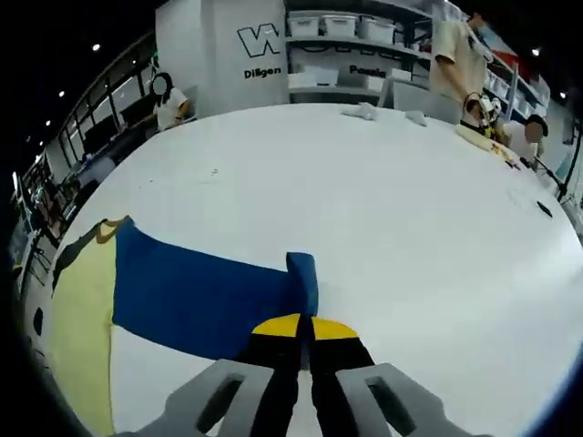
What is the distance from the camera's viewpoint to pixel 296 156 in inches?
14.28

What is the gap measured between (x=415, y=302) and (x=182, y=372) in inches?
9.54

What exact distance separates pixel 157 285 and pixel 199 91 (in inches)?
86.70

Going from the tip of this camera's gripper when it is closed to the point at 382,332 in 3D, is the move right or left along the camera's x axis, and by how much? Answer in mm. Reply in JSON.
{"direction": "right", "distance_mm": 61}

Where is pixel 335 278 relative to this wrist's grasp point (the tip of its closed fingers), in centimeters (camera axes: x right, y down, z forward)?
(2.2, -0.5, 6.0)

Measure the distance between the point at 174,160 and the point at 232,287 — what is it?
45.2 cm

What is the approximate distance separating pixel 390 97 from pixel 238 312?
1.643m

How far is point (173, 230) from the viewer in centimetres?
24.3

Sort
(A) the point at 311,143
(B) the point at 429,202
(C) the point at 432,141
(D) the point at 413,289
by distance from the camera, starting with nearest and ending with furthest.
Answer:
(D) the point at 413,289, (B) the point at 429,202, (A) the point at 311,143, (C) the point at 432,141

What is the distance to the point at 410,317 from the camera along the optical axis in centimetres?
15.1

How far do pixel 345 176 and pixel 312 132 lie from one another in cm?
22.3

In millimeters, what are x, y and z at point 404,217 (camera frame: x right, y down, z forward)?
(141, -15, 240)

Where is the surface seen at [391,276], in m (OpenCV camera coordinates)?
(0.094, 0.051, 0.183)

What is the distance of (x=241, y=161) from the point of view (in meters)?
0.365

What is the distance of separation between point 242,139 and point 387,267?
456mm

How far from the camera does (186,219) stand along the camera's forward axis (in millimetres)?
257

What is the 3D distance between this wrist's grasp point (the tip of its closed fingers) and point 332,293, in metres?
0.053

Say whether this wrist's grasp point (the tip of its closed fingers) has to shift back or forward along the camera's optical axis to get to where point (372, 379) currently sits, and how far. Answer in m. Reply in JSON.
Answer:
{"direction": "back", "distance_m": 0.079}

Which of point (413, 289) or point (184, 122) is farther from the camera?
point (184, 122)

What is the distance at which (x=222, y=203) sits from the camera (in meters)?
0.276

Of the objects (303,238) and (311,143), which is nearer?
(303,238)

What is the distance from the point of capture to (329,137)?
16.74 inches

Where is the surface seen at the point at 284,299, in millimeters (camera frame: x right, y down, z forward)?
(-16, 64, 164)

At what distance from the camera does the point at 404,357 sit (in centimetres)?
12.6

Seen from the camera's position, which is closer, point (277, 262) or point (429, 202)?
point (277, 262)

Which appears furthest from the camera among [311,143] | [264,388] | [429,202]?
[311,143]

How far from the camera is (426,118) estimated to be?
65.8 centimetres
